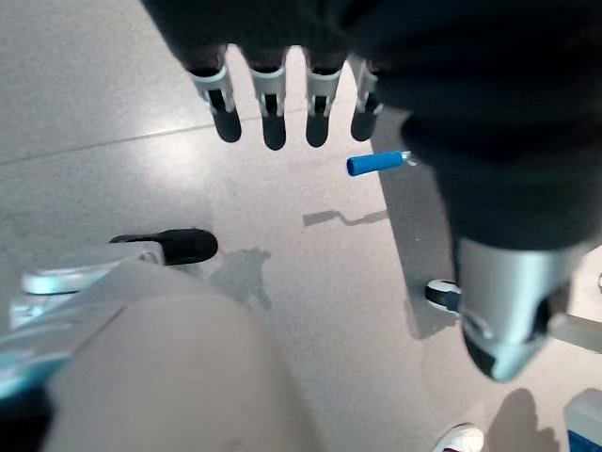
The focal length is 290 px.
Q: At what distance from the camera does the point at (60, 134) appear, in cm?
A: I'd estimate 53 cm.
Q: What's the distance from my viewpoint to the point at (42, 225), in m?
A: 0.53 m, roughly.
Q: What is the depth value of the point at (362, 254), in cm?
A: Approximately 73 cm.
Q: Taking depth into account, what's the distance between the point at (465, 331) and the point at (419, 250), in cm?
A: Estimated: 69 cm.
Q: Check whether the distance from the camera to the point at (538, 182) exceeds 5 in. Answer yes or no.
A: no
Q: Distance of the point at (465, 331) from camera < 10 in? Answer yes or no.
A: yes
